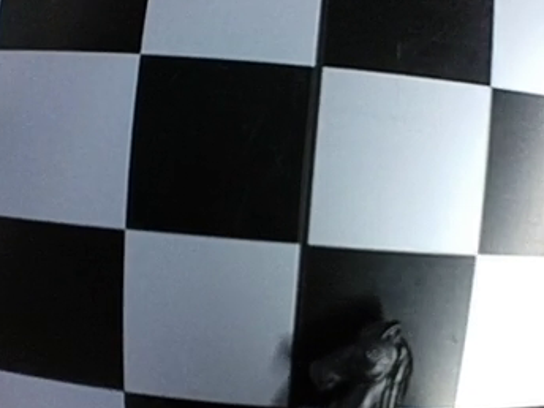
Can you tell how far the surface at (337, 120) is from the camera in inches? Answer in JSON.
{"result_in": 3.7}

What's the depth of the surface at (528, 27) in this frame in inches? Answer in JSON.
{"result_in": 3.6}

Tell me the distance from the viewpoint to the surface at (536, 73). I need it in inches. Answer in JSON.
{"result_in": 3.7}

